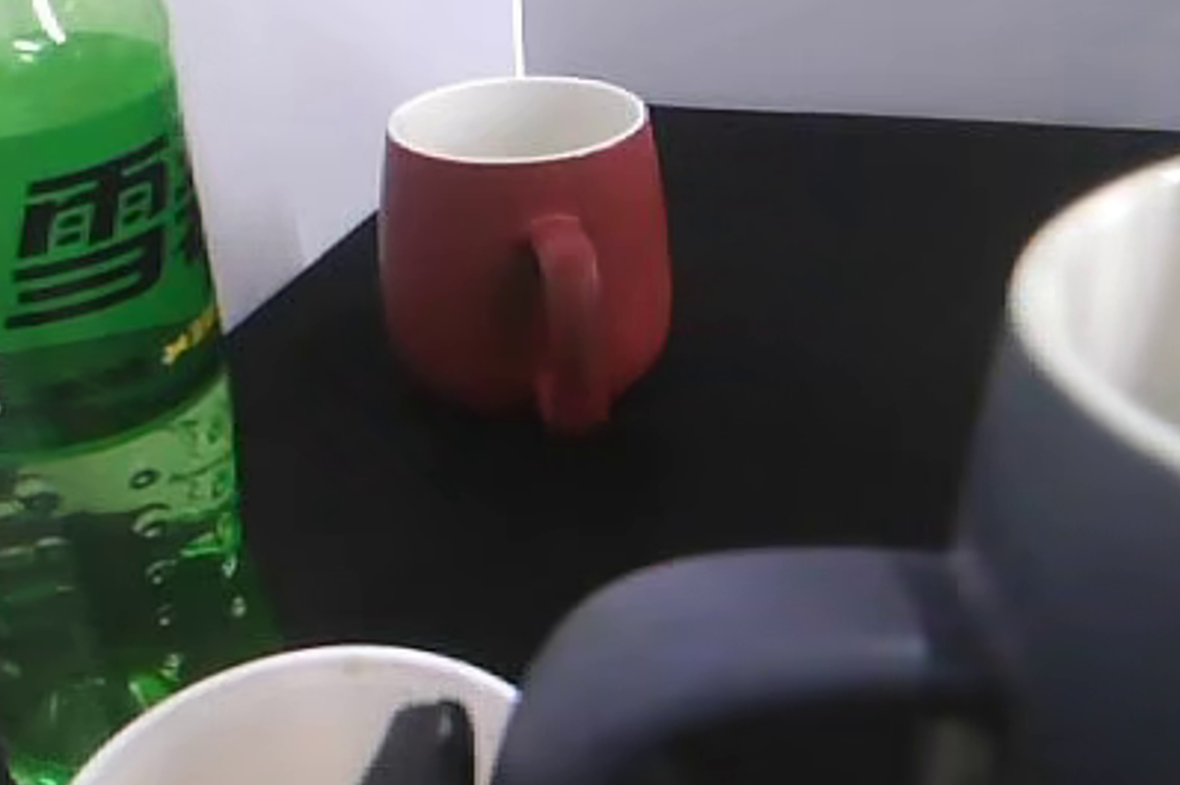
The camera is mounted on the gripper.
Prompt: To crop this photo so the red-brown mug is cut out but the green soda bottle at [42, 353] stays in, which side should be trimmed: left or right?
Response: right

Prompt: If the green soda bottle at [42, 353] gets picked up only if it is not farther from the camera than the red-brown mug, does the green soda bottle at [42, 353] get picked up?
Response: yes

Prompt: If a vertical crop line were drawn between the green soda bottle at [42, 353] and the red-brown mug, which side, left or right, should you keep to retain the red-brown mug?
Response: right

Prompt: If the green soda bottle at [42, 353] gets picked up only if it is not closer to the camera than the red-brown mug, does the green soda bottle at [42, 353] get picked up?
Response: no

